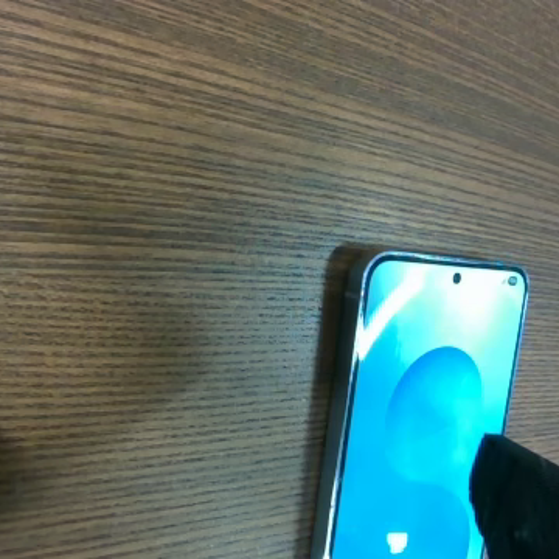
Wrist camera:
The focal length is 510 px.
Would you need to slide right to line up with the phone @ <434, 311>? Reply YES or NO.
YES

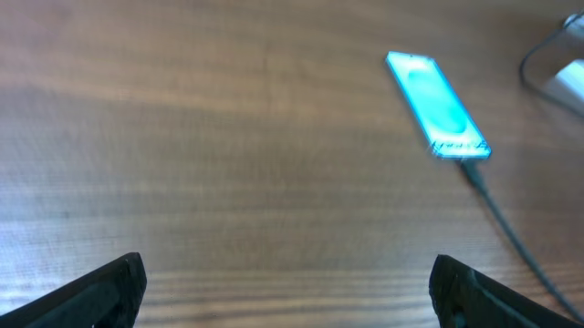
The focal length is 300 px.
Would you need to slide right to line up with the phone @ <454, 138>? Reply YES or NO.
YES

